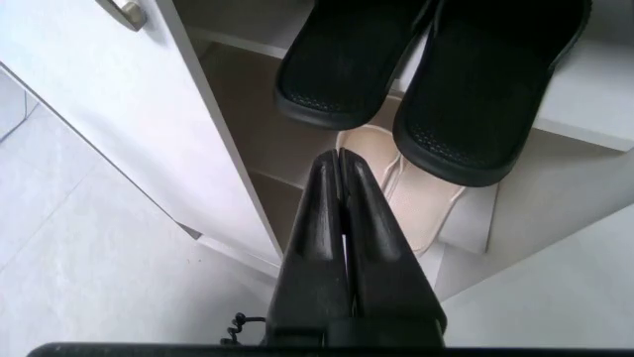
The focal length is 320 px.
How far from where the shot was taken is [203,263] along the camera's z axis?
80.4 cm

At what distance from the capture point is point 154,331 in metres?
0.745

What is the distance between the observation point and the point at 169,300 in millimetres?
772

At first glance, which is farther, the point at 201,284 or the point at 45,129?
the point at 45,129

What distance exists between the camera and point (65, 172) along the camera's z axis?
1005 mm

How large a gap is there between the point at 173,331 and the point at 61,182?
613 mm

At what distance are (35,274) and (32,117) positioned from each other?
615 millimetres

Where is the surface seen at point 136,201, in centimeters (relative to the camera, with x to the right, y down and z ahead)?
(-50.8, 7.2, 91.9)

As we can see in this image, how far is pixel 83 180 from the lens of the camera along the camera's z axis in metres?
0.981

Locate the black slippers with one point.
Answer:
(466, 89)

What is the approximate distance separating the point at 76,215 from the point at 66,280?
0.606 ft

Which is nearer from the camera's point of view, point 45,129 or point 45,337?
point 45,337

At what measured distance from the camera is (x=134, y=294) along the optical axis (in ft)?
2.585

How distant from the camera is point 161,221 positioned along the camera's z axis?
0.878 meters

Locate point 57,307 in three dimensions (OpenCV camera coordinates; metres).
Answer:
(-0.633, 0.324, 0.794)

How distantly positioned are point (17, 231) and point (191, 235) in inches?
20.91

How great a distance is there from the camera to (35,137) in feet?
3.613
